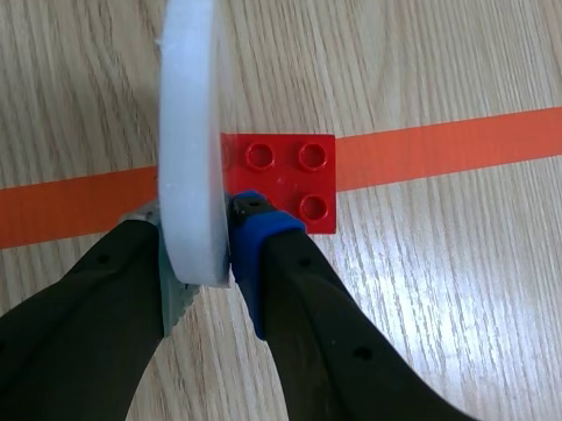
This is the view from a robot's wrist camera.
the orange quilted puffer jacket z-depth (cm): not in this picture
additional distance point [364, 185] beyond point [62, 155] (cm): 2.3
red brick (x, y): [290, 179]
